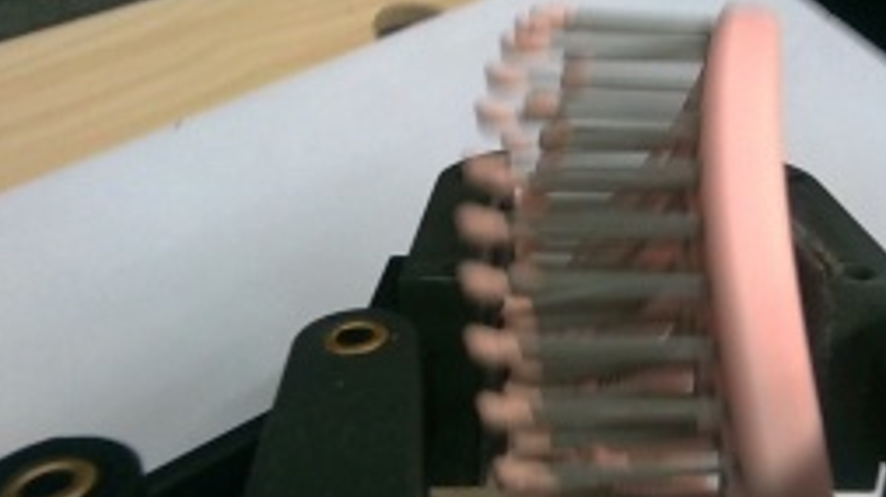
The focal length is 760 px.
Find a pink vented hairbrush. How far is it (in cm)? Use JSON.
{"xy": [660, 470], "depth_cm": 7.2}
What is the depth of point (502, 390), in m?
0.078
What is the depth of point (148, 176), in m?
0.300
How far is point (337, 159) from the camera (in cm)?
33.3
